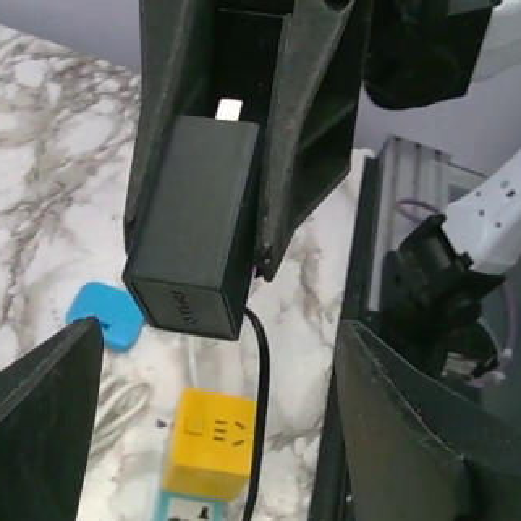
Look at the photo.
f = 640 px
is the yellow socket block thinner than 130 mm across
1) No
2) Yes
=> 2
